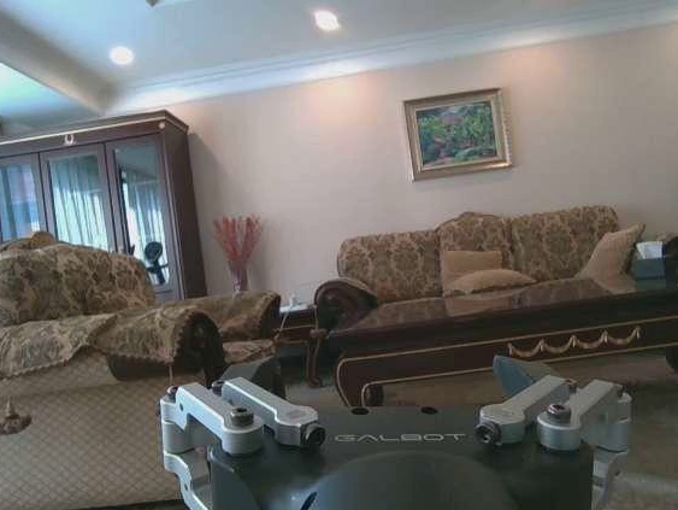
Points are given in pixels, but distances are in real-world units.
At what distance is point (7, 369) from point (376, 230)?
283.6 cm

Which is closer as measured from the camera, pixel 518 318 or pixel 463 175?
pixel 518 318

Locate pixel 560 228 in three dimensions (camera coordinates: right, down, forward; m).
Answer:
(1.648, -0.197, 3.455)

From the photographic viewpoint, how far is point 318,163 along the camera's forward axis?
13.181ft

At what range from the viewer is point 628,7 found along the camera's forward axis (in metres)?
3.76

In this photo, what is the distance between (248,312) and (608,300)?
1.62 metres

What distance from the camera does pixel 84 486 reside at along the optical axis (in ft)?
5.31

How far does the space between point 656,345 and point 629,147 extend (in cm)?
272.9

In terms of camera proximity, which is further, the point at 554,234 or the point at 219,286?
the point at 219,286

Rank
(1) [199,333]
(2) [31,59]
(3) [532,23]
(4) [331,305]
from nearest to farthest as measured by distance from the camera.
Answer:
(1) [199,333] < (4) [331,305] < (2) [31,59] < (3) [532,23]

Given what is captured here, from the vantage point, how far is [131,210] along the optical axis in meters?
3.77

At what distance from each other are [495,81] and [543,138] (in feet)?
2.02

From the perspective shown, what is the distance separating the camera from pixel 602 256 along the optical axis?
310.1 centimetres

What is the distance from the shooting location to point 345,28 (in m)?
3.72

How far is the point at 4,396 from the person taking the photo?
5.140 ft

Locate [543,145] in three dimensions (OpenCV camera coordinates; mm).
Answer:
(1678, -899, 3815)

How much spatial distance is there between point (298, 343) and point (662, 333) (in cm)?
208.4

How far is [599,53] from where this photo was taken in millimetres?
3788

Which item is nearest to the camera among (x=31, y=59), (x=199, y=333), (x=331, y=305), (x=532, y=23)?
(x=199, y=333)

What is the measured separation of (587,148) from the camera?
377.4 cm

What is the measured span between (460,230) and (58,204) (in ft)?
10.39

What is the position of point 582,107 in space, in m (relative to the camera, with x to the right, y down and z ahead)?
(1.992, -1.204, 3.788)

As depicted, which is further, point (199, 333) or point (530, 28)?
point (530, 28)
